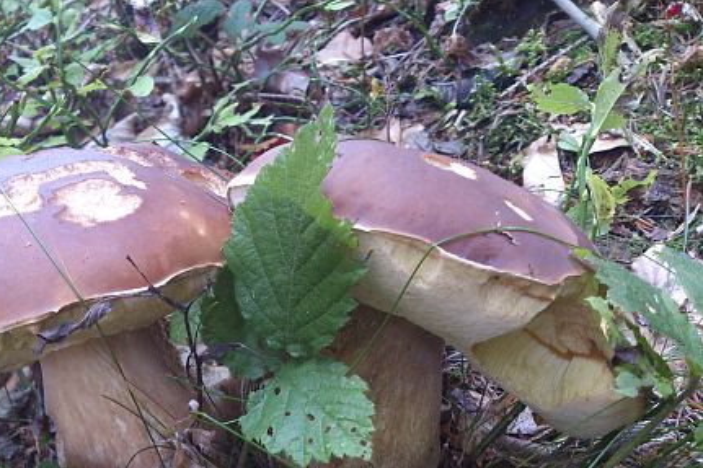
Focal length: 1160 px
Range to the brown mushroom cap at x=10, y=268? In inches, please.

Roughly 14.3 inches

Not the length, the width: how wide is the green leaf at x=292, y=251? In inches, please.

Roughly 1.6 inches

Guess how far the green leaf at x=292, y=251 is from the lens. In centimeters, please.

Roughly 37.2 centimeters

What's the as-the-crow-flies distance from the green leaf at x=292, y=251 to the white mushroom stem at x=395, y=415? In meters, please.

Roughly 0.089 meters

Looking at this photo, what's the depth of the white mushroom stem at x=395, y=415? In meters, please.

Roughly 0.429 meters

